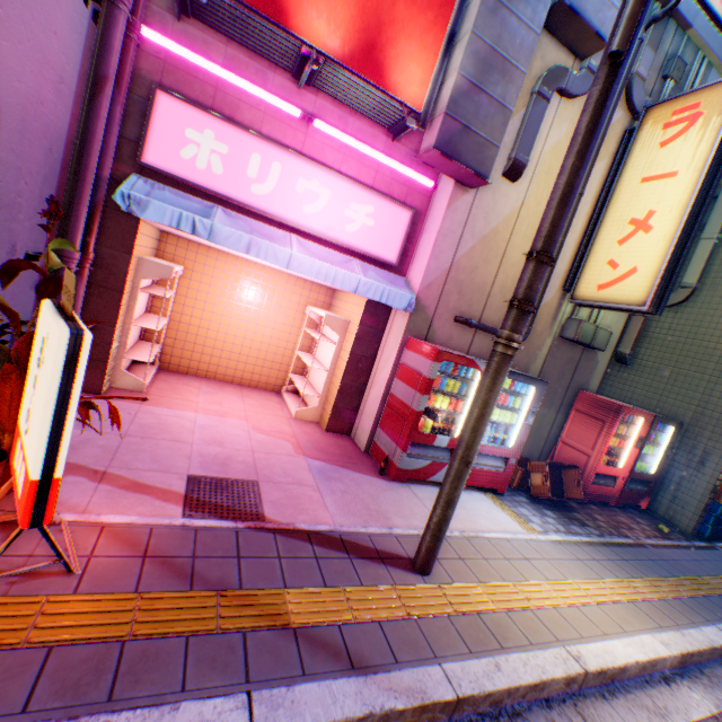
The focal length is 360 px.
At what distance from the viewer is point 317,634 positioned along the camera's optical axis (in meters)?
2.55

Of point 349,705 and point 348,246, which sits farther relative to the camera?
point 348,246

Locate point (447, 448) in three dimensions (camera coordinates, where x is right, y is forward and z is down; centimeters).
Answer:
(134, 562, 136)

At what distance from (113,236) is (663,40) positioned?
9460 millimetres

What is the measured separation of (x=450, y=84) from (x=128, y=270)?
4.93m

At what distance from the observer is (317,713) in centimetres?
207

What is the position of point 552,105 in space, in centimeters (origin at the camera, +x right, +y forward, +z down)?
(306, 579, -409)

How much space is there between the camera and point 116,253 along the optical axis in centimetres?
474

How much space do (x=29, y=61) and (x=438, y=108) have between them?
14.2ft

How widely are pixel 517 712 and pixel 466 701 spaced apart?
1.75 ft

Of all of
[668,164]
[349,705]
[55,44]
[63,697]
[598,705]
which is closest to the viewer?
[63,697]

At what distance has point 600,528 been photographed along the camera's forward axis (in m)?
6.20

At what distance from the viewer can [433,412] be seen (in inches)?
218

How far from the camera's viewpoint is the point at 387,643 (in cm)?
266

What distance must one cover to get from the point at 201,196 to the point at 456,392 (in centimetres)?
453

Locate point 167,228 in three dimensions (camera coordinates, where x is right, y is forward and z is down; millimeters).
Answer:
(-2830, 5281, -1939)

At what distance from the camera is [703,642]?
154 inches

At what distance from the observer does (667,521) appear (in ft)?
25.1

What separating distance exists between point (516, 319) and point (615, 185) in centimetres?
504

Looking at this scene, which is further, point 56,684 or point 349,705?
point 349,705

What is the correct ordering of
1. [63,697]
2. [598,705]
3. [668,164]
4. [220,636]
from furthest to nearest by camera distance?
1. [668,164]
2. [598,705]
3. [220,636]
4. [63,697]

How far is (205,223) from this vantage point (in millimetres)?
4367

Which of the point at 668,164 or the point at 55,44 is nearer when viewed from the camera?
the point at 55,44
